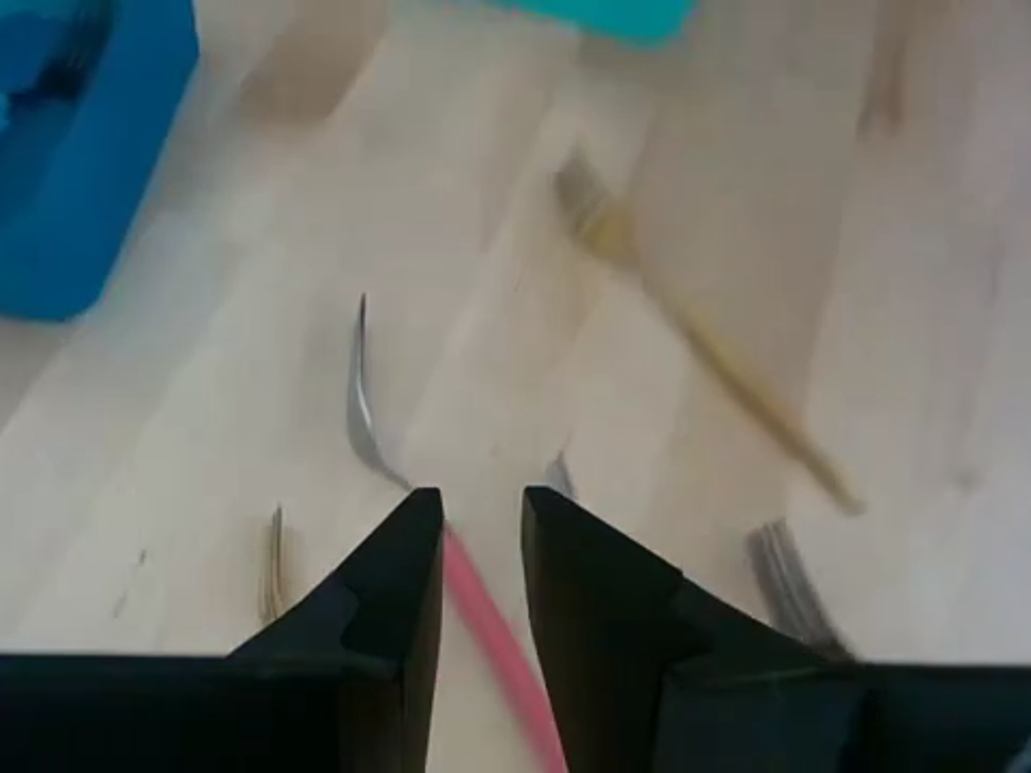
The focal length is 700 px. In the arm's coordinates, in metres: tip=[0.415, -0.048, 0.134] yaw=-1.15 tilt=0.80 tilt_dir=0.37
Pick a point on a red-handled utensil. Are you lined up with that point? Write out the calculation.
Red-handled utensil: pixel (499, 649)
Where the gripper would land if it went straight down: (423, 630)
Error right in the picture ≈ 0.023 m
Error up in the picture ≈ -0.007 m
Picture right, in the arm's axes = (cos(yaw), sin(yaw)) = (cos(-1.15), sin(-1.15)) = (0.408, -0.913)
Picture up, in the arm's axes = (-sin(yaw), cos(yaw)) = (0.913, 0.408)
Move = error right · picture right + error up · picture up = 0.023 · (0.408, -0.913) + (-0.007) · (0.913, 0.408) = (0.003, -0.024) m
Target = tip + move = (0.415, -0.048) + (0.003, -0.024) = (0.418, -0.072) m
Distance to move = √(0.003² + (-0.024)²) = 0.024 m
Lined up (within 0.02 m)? 0.024 ≥ 0.02, so no
